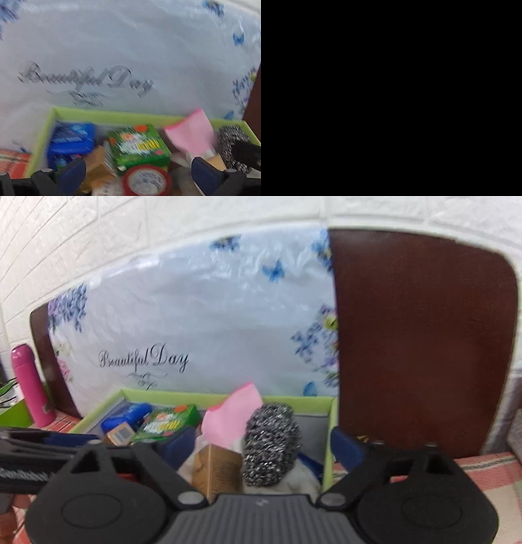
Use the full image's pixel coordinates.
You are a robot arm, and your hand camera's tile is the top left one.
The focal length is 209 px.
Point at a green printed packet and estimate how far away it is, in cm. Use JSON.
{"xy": [138, 148], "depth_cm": 22.8}
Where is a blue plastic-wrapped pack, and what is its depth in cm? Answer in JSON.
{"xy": [72, 140], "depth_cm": 22.6}
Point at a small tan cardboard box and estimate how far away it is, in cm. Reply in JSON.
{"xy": [97, 166], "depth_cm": 19.0}
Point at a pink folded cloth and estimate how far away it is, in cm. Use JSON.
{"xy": [190, 136], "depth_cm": 25.4}
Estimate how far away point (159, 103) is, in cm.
27.4
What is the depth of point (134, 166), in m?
0.203
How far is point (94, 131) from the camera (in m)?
0.250
